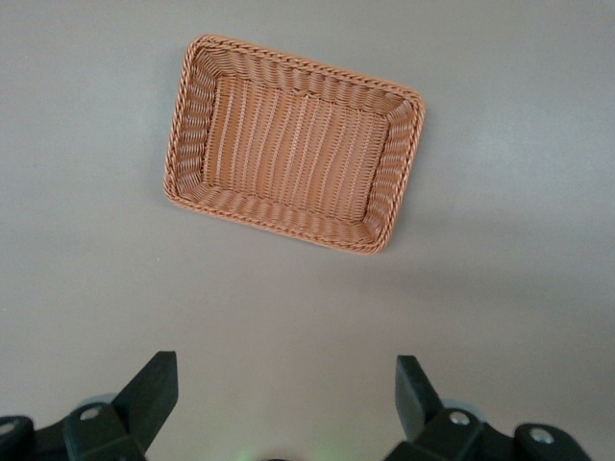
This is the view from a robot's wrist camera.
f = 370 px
Quick one: depth of the spot at (207, 400)? I need it in centimeters. 67.4
What's the distance between the spot at (513, 410) and the spot at (526, 112)? I need it in centimeters. 51.6
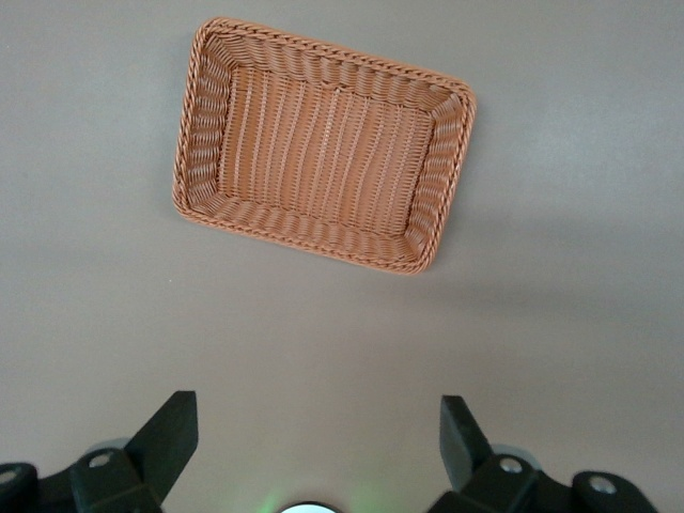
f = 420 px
Quick one: depth of the spot at (275, 472)? I need it in centimeters. 68.0
What's the distance between the spot at (615, 134) and the spot at (455, 39)? I need it in centimeters. 24.7
